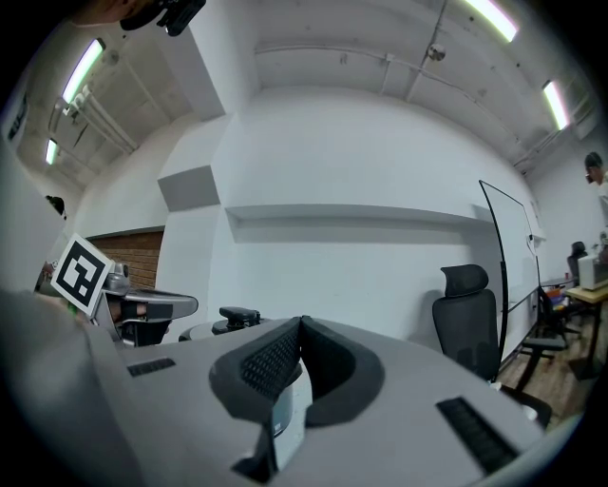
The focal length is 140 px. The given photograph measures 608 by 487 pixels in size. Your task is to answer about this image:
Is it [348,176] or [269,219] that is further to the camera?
[269,219]

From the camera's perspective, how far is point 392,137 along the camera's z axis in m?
0.812

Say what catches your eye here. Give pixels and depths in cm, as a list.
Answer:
- knob [237, 315]: 26.3 cm

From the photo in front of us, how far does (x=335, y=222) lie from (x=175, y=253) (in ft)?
2.930

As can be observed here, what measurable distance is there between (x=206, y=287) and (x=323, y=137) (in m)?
1.078

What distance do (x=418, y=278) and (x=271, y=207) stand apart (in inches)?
36.92

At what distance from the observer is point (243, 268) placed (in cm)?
76.1

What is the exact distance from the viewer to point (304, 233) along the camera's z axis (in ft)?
2.615

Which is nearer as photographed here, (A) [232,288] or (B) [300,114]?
(A) [232,288]

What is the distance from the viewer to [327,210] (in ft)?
2.401

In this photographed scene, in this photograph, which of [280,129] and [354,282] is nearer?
[354,282]

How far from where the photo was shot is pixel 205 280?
562 mm

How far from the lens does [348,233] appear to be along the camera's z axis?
2.597 feet

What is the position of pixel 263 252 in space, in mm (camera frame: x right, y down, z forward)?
(-220, 36, 779)

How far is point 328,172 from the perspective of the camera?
0.721 meters

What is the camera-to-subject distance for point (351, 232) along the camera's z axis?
0.792 meters

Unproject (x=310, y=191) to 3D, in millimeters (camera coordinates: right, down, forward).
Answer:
(34, -272, 691)

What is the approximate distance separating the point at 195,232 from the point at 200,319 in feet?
1.361
